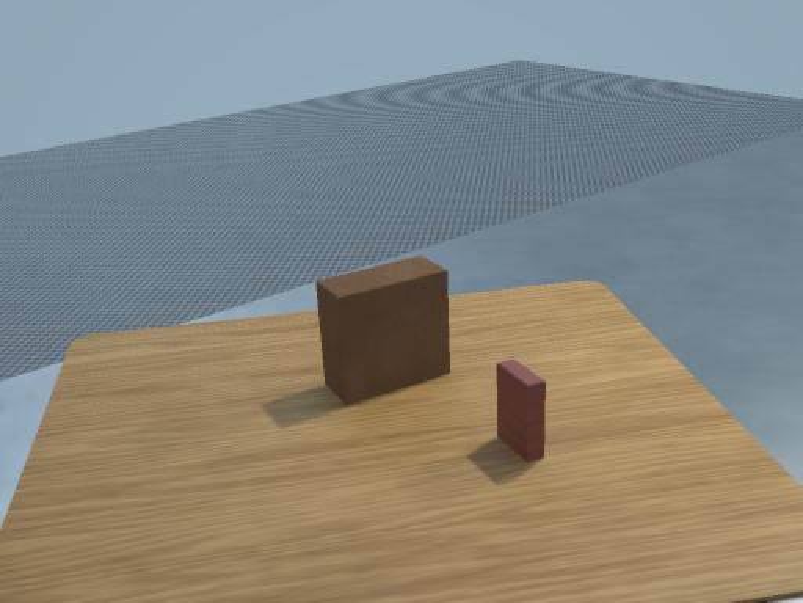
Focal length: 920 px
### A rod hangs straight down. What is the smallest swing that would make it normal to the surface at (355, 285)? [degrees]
2

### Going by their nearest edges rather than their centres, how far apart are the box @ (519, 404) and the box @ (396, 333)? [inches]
3

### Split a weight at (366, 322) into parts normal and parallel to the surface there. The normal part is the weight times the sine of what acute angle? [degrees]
0

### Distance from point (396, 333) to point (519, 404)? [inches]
4

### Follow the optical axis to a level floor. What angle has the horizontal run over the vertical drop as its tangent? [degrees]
67

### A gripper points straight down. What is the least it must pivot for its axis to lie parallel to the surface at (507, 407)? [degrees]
0

